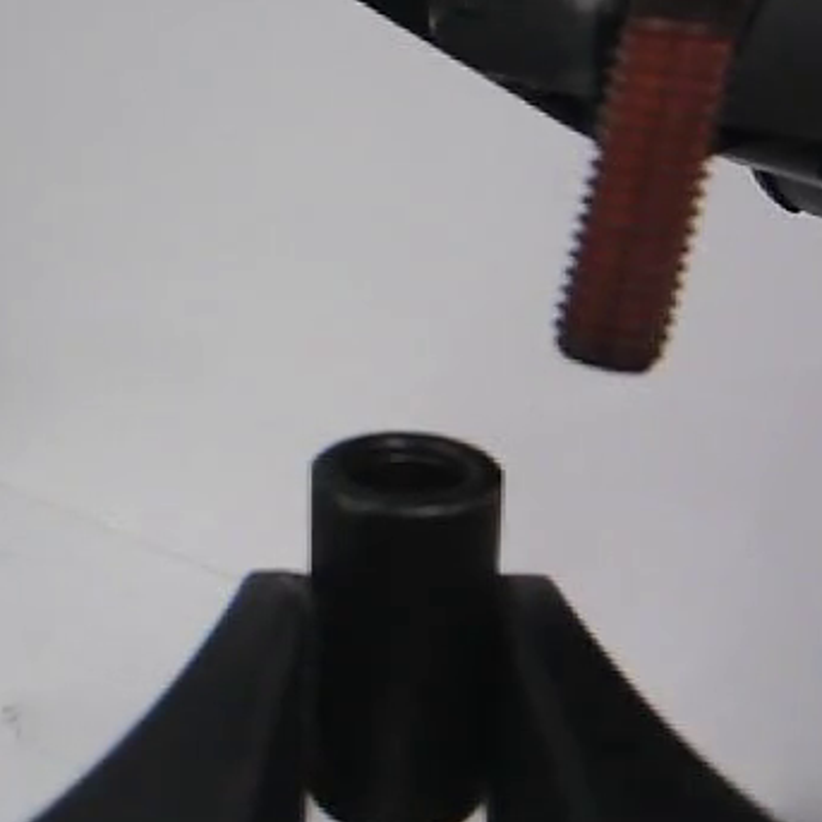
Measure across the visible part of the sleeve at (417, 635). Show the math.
True size ≈ 1.7 cm
Edges: (315, 635), (502, 635)
Size in pixels = 502 − 315 = 187 px
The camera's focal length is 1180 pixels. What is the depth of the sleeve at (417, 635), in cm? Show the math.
Depth = focal length × true size ÷ size in pixels = 1180 × 1.7 ÷ 187 = 10.7 cm
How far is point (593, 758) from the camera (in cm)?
8.2
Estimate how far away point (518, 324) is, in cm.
68.0
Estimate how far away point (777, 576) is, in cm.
66.9
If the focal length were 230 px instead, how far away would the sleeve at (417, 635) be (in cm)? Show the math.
Depth = focal length × true size ÷ size in pixels = 230 × 1.7 ÷ 187 = 2.1 cm
